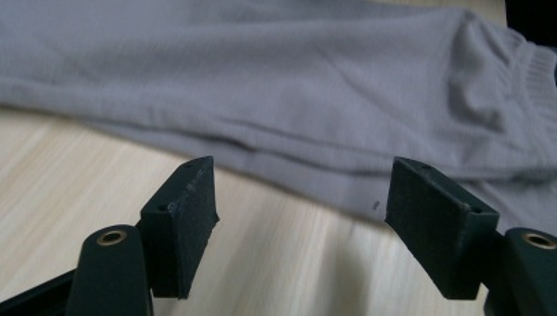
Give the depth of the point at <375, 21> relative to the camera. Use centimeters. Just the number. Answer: 18.8
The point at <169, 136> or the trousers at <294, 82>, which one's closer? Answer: point at <169, 136>
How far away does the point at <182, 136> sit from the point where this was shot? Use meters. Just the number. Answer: 0.148
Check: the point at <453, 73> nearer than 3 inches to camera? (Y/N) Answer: N
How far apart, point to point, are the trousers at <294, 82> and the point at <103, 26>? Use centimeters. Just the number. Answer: 12.6
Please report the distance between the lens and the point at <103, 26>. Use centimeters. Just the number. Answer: 18.4
